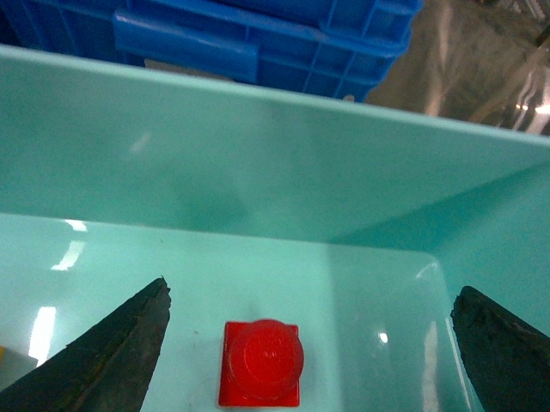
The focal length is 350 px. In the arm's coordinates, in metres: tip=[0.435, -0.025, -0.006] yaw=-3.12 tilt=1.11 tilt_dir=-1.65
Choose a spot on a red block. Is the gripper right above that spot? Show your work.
Red block: pixel (261, 375)
Spot straight below the gripper: (288, 321)
Offset right in the image ≈ -0.009 m
Offset up in the image ≈ -0.019 m
Image right, in the arm's axes = (cos(yaw), sin(yaw)) = (cos(-3.12), sin(-3.12)) = (-1.000, -0.022)
Image up, in the arm's axes = (-sin(yaw), cos(yaw)) = (0.022, -1.000)
Move = offset right × image right + offset up × image up = -0.009 × (-1.000, -0.022) + (-0.019) × (0.022, -1.000) = (0.009, 0.019) m
Goal = tip + move = (0.435, -0.025) + (0.009, 0.019) = (0.444, -0.006) m
Length of the move = √(0.009² + 0.019²) = 0.021 m
Lined up (within 0.02 m)? 0.021 ≥ 0.02, so no
